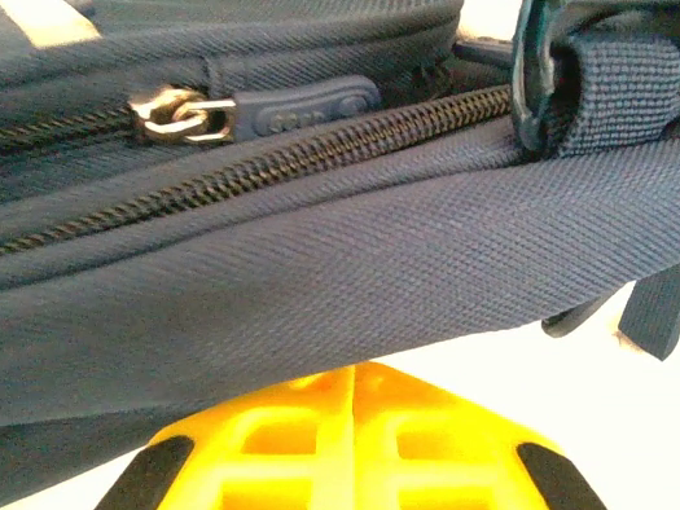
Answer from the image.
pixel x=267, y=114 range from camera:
8.2 centimeters
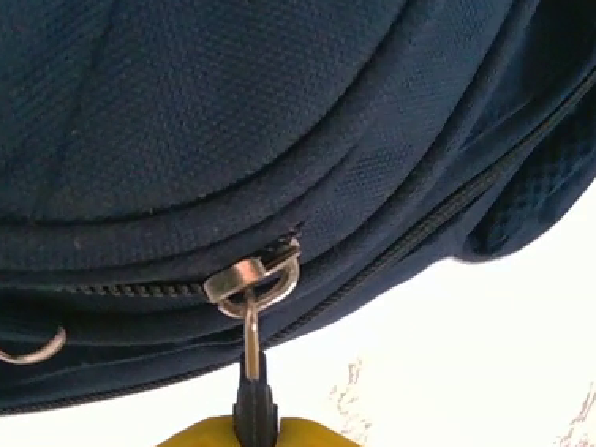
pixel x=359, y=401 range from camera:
20.4 centimeters
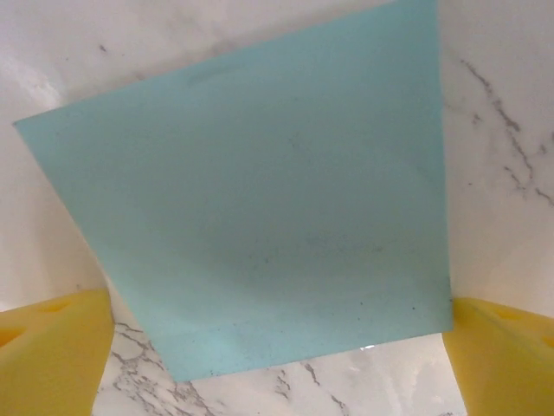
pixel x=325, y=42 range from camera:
6.4 centimeters
